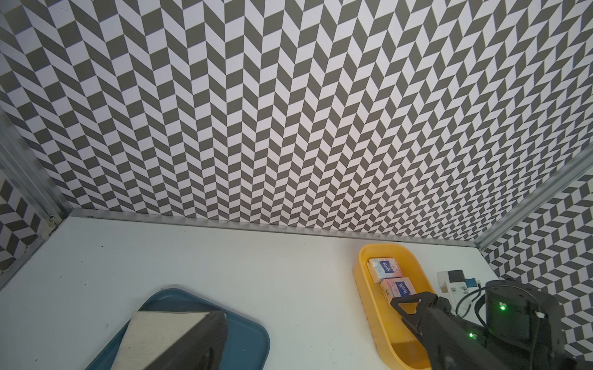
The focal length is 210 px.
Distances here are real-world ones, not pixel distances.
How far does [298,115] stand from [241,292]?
34.2 cm

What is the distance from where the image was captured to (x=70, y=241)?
0.391 m

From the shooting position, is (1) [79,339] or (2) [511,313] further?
(1) [79,339]

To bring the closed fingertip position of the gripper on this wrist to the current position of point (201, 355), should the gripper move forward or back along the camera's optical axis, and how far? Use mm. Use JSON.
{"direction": "back", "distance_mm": 19}

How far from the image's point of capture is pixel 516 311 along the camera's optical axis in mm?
260

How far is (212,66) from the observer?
29.7 centimetres

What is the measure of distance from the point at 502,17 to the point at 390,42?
0.538 ft

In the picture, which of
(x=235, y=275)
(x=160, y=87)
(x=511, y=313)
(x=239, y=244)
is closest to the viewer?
(x=511, y=313)

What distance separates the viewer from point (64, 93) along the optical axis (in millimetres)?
298

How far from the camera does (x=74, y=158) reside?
0.364 meters

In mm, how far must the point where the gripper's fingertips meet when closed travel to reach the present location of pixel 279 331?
356

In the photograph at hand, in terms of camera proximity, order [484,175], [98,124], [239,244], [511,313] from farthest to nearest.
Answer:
[484,175]
[239,244]
[98,124]
[511,313]

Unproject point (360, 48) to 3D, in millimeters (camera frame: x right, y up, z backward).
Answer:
(77, 200, -306)

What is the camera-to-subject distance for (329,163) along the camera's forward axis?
17.29 inches

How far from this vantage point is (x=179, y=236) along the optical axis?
45.6 cm

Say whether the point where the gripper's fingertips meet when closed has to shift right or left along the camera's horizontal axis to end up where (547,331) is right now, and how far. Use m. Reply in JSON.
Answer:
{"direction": "right", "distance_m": 0.288}

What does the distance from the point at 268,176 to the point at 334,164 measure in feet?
0.470

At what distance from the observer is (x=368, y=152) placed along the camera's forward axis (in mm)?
435

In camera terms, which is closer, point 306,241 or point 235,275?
point 235,275

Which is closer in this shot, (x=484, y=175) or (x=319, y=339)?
(x=319, y=339)

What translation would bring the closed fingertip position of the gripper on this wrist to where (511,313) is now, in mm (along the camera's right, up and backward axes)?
(258, -93, -167)

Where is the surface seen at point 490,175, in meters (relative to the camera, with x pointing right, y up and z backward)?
(0.474, 0.043, -0.537)

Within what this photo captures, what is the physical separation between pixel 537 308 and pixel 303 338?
0.345 meters

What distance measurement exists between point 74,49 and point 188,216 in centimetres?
31.4

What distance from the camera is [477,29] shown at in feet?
1.010

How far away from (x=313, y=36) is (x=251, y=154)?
0.210 m

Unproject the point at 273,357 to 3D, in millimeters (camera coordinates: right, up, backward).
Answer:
(-62, -269, -358)
